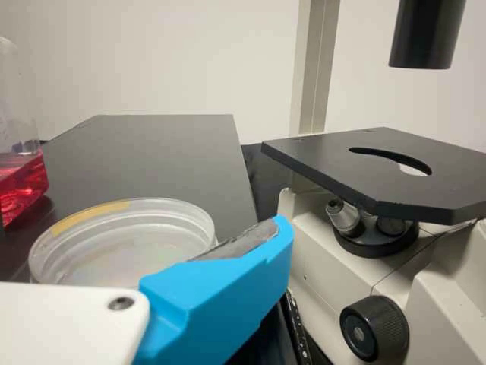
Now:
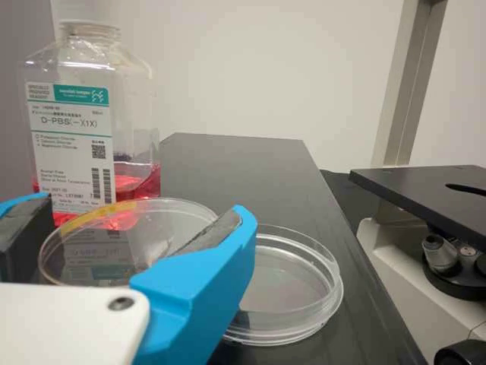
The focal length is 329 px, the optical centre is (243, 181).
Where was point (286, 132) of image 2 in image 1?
[225, 107]
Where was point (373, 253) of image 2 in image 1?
[292, 222]
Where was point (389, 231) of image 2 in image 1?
[305, 199]
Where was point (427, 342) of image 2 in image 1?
[339, 301]
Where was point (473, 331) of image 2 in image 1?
[374, 287]
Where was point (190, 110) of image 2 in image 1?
[121, 89]
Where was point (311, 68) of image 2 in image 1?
[243, 38]
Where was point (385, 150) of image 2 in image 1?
[299, 119]
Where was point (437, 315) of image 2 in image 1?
[345, 275]
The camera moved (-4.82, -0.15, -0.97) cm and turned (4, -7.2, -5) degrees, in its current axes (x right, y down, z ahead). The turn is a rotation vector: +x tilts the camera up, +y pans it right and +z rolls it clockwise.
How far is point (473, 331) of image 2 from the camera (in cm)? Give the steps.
Same point in image 1: (374, 287)
Lens distortion: small
Corrected for the turn = (374, 287) rotated by (-4, 7.2, 5) degrees = (417, 334)
Disparity in x = 417 - 473 = -56 px
Pixels from centre = 417 - 243 = 174 px
Depth = (focal length × move right - pixels from centre × move ahead) / disparity = (329 × (-4.82) - 174 × (-0.97)) / (-56) = (-1585.78 - (-168.78)) / (-56) = -1417 / (-56) = 25.3 cm
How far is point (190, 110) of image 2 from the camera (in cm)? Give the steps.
Same point in image 1: (121, 89)
Lens distortion: small
Corrected for the turn = (121, 89) rotated by (-4, 7.2, 5) degrees = (175, 108)
Disparity in x = 175 - 190 = -15 px
Pixels from centre = 175 - 243 = -68 px
Depth = (focal length × move right - pixels from centre × move ahead) / disparity = (329 × (-4.82) - (-68) × (-0.97)) / (-15) = (-1585.78 - 65.96) / (-15) = -1651.74 / (-15) = 110.1 cm
